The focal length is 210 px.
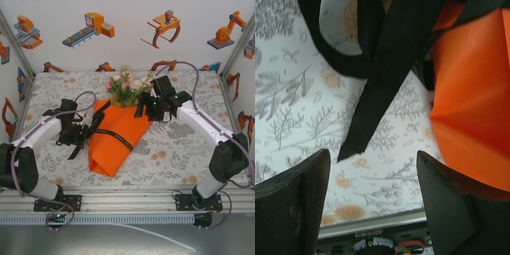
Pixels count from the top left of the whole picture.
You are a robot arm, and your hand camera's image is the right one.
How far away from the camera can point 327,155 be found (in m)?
0.143

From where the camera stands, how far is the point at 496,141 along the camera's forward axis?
5.74 inches

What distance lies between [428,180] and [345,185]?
15.6cm

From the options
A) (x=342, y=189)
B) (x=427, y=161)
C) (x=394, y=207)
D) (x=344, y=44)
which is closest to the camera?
(x=427, y=161)

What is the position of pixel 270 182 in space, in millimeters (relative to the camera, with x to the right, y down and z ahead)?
(-47, 24, 85)

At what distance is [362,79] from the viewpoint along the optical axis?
16.7 cm

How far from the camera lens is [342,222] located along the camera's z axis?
30.1cm

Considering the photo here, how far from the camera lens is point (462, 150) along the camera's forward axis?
0.178 metres

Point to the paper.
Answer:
(484, 106)

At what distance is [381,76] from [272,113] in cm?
10.4

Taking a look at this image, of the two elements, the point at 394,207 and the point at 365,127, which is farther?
the point at 394,207

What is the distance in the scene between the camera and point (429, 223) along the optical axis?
116 millimetres

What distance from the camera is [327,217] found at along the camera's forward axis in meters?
0.291

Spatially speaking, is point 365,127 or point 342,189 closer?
point 365,127

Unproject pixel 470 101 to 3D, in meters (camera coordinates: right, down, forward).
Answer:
(0.064, -0.019, 0.155)

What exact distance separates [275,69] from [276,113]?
0.042m

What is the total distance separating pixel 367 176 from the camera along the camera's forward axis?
24.2 centimetres
